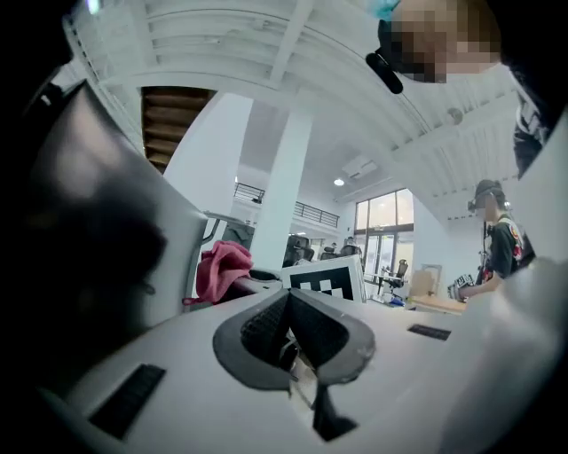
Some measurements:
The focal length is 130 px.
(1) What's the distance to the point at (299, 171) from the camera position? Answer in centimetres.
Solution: 99.0
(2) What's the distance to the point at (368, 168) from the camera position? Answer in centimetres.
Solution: 526.7
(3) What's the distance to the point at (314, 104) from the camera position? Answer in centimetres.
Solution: 117.1
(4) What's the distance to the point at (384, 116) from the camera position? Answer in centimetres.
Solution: 120.5
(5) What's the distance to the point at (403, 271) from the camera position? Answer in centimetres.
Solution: 312.2
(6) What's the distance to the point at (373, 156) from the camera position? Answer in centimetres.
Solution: 167.1
